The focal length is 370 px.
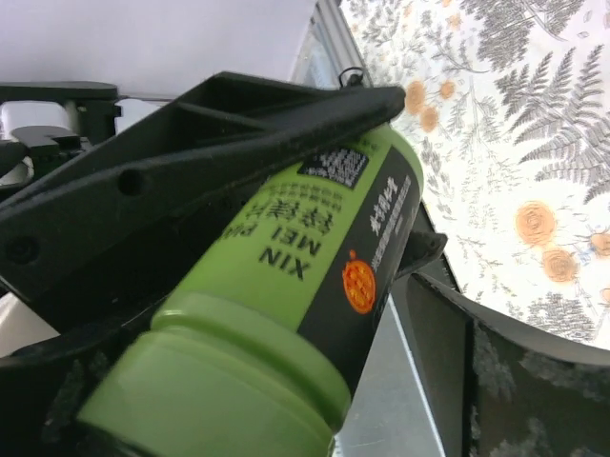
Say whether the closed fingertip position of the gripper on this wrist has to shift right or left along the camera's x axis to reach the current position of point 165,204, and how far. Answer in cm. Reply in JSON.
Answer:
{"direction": "left", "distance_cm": 4.0}

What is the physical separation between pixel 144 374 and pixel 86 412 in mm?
15

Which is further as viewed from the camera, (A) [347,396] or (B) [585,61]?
(B) [585,61]

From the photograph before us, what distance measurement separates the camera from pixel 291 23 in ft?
2.30

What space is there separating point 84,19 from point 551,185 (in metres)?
0.70

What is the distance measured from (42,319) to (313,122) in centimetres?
10.0

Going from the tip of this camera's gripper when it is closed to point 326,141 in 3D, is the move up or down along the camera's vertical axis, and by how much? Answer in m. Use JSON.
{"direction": "up", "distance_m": 0.045}

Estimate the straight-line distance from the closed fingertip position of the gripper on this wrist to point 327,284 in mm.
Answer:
70

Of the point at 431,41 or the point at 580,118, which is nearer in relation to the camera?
the point at 580,118

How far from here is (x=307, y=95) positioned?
0.13 m

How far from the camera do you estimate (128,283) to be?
128mm

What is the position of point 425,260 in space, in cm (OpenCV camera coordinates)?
(4.2, 1.0, 13.3)

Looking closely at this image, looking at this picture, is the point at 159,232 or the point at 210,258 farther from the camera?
the point at 159,232

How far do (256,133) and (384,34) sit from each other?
0.47m

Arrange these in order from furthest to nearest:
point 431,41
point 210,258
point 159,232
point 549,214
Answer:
point 431,41
point 549,214
point 159,232
point 210,258

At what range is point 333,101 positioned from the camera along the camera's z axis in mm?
119

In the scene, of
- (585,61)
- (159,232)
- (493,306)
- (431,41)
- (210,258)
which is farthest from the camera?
(431,41)

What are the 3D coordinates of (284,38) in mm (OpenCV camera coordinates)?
(-48, -380, 726)

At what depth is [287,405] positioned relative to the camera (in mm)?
63

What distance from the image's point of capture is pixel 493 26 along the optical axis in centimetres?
34.6

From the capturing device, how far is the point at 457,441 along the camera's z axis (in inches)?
3.88

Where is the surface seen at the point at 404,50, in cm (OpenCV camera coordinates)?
(12.0, -22.8, 46.6)

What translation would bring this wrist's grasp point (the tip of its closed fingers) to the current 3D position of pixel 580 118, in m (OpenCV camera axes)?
(0.210, -0.107, 0.134)

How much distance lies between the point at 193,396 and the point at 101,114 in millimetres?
467

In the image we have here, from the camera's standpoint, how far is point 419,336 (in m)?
0.13

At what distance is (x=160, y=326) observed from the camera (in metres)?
0.08

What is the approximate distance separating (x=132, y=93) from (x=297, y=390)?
0.82 meters
